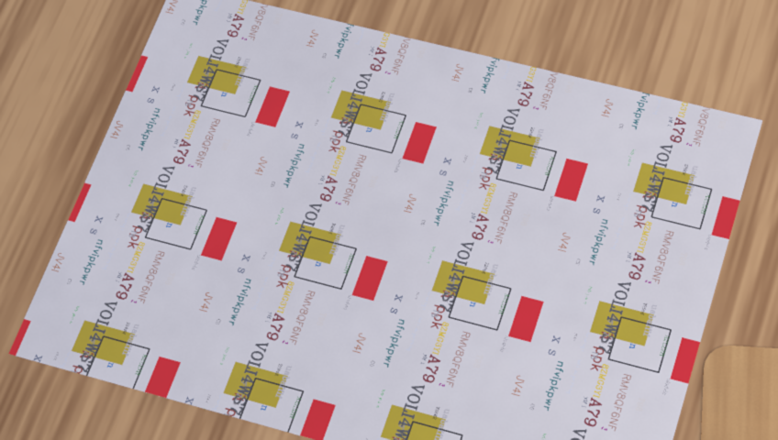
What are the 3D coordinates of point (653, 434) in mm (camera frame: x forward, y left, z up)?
(878, -114, -93)

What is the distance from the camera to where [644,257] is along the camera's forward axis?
91.8 centimetres

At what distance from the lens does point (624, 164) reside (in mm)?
942

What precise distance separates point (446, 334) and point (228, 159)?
0.139 m

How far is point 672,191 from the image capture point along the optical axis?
36.74 inches

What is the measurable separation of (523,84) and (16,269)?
25.4 centimetres

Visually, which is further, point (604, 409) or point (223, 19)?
point (223, 19)

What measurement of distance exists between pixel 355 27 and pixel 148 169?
123 millimetres

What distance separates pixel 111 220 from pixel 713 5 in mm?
306

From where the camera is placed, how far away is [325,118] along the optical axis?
96.6 cm

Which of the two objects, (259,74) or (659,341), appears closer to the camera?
(659,341)

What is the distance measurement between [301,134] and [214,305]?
0.317 feet

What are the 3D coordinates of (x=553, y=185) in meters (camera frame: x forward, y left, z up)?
(0.939, -0.076, 0.016)

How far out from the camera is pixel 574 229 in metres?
0.928

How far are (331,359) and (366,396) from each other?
24 millimetres

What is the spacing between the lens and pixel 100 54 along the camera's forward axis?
3.260ft

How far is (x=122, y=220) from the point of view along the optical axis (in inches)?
37.35

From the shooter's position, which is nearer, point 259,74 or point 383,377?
point 383,377

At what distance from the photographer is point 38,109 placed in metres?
0.982

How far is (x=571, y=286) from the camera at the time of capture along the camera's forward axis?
3.000ft

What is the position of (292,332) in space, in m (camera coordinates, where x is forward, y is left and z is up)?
(0.915, 0.044, -0.051)
